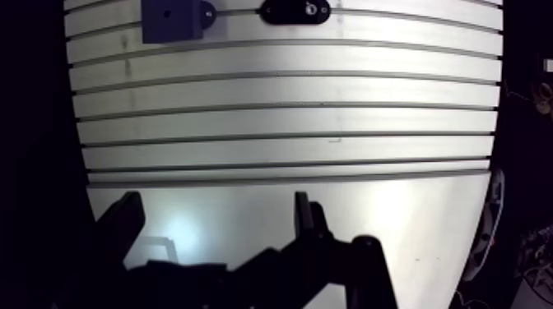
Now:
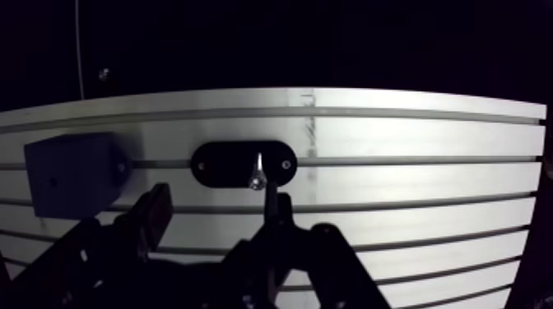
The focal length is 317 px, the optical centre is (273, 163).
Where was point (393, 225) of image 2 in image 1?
[396, 59]
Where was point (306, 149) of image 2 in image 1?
[335, 4]
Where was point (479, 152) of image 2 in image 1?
[451, 18]
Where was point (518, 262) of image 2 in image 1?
[496, 113]
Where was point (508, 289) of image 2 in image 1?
[492, 137]
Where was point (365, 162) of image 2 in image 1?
[374, 14]
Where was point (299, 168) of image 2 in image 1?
[331, 14]
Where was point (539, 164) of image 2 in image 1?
[501, 36]
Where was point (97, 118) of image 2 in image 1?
out of view
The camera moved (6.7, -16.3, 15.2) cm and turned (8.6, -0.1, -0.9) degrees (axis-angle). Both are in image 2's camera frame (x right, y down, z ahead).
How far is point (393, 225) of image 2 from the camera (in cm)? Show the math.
Same point in image 1: (396, 59)
Lens distortion: too large to triangulate
Depth ≈ 33.0 cm
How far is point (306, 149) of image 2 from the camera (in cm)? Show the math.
Same point in image 1: (335, 4)
Lens distortion: too large to triangulate
Depth ≈ 31.2 cm
